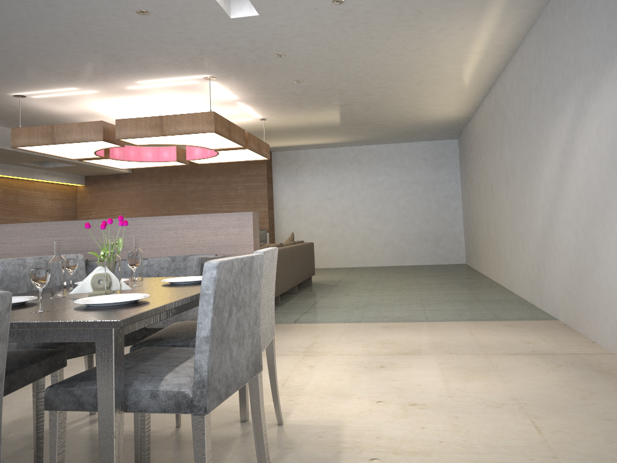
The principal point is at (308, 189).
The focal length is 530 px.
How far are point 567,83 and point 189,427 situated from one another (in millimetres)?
3316

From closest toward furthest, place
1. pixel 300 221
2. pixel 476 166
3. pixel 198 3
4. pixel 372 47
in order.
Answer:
1. pixel 198 3
2. pixel 372 47
3. pixel 476 166
4. pixel 300 221

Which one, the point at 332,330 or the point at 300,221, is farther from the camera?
the point at 300,221

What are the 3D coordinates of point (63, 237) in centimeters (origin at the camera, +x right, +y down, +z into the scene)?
(-236, 46, 514)

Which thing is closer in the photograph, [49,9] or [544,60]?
[49,9]

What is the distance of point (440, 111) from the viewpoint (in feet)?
26.2

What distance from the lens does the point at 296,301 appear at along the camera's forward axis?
6.18 m

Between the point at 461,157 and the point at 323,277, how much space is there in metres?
3.64

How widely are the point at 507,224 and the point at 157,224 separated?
3.94 m

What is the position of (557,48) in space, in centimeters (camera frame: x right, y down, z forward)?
(187, -106, 400)

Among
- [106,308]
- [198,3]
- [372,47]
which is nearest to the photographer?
[106,308]

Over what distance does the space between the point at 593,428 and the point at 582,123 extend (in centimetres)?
211

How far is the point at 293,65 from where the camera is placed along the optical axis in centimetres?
545

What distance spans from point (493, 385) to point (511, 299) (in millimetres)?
3135

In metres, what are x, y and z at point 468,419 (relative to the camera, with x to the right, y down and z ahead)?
(0.67, 0.97, 2.25)

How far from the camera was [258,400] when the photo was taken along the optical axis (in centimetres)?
170

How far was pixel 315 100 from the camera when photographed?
698 cm

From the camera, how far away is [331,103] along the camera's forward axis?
7.18m

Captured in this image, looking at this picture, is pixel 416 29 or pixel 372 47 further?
pixel 372 47

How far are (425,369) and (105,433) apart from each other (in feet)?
7.09

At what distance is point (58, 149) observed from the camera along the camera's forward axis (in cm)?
640

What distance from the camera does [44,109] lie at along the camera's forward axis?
6.83 meters

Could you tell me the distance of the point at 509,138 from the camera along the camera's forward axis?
5861mm
